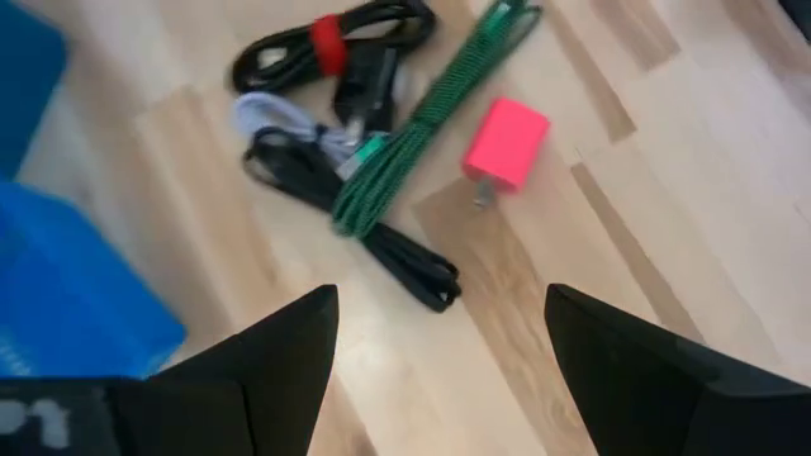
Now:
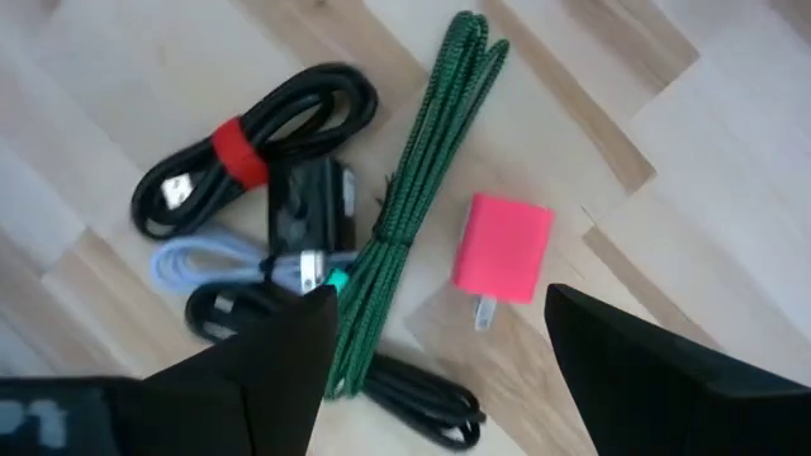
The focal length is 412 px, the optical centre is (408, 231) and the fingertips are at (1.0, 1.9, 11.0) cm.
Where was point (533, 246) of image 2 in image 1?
[531, 142]
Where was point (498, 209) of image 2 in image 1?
[510, 109]
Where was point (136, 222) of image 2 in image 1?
[232, 76]
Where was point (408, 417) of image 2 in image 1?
[397, 268]
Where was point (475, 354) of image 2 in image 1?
[465, 248]
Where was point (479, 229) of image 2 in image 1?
[493, 123]
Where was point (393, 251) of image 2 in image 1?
[421, 129]
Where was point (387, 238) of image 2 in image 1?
[419, 119]
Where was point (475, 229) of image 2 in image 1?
[490, 123]
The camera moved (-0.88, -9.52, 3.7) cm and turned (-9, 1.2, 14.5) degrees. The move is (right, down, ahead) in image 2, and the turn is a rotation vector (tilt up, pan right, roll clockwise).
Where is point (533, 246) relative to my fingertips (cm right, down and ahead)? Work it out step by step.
Same point in image 1: (531, 142)
Lens distortion: small
Without the rotation = (531, 142) rotated by (9, -1.2, -14.5) degrees = (492, 44)
Shift in y = 44 - 246 = -202 px
Pixels from centre = 44 - 231 = -187 px
Depth = (focal length · move down - pixels from centre · move ahead) / shift = (412 · (-9.52) - (-187) · 3.7) / (-202) = (-3922.24 - (-691.9)) / (-202) = -3230.34 / (-202) = 16.0 cm
Right of the camera = (x - centre x) · depth / focal length = (533 - 408) · 16.0 / 412 = 4.9 cm
Down from the camera = (y - centre y) · depth / focal length = (246 - 231) · 16.0 / 412 = 0.6 cm
From the fingertips = (right, down, depth) - fingertips = (4.9, 0.6, 16.0) - (1.0, 1.9, 11.0) = (3.9, -1.3, 5.0) cm
If I closed now, would that point be between the fingertips? no
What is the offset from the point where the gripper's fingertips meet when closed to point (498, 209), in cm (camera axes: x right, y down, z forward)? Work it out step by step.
Same point in image 1: (510, 109)
Lens distortion: small
Without the rotation = (510, 109) rotated by (9, -1.2, -14.5) degrees = (463, 13)
Shift in y = 13 - 209 = -196 px
Pixels from centre = 13 - 231 = -218 px
Depth = (focal length · move down - pixels from centre · move ahead) / shift = (412 · (-9.52) - (-218) · 3.7) / (-196) = (-3922.24 - (-806.6)) / (-196) = -3115.64 / (-196) = 15.9 cm
Right of the camera = (x - centre x) · depth / focal length = (498 - 408) · 15.9 / 412 = 3.5 cm
Down from the camera = (y - centre y) · depth / focal length = (209 - 231) · 15.9 / 412 = -0.8 cm
From the fingertips = (right, down, depth) - fingertips = (3.5, -0.8, 15.9) - (1.0, 1.9, 11.0) = (2.5, -2.7, 4.9) cm
If I closed now, would that point be between the fingertips? no
